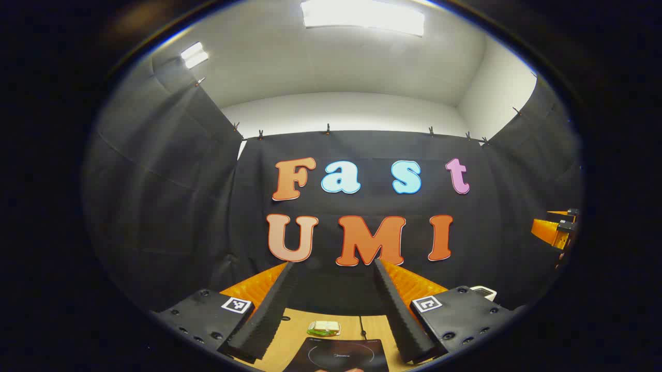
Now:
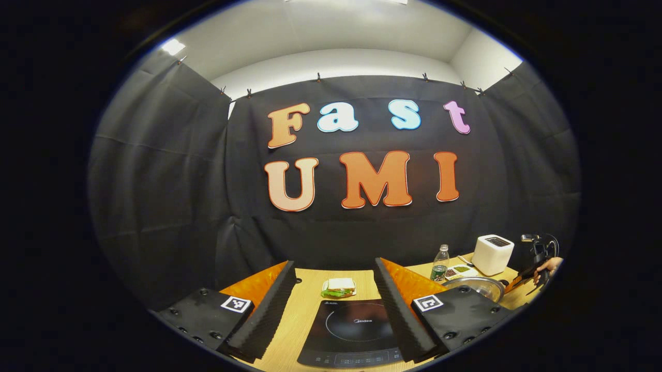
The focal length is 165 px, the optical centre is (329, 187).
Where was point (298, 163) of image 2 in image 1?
[298, 220]
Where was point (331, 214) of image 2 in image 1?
[325, 264]
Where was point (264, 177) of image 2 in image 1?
[265, 225]
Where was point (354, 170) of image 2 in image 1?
[351, 233]
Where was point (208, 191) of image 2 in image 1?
[210, 228]
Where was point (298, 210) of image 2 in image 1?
[294, 261]
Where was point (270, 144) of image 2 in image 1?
[274, 196]
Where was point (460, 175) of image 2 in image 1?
[453, 236]
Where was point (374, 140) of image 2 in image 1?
[373, 204]
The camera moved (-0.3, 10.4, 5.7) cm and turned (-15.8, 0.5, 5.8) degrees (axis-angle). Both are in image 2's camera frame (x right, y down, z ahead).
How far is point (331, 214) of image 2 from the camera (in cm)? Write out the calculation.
Same point in image 1: (325, 264)
Lens distortion: too large to triangulate
Estimated depth ≈ 80.3 cm
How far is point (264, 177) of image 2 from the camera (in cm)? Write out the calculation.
Same point in image 1: (265, 225)
Lens distortion: too large to triangulate
Estimated depth ≈ 89.4 cm
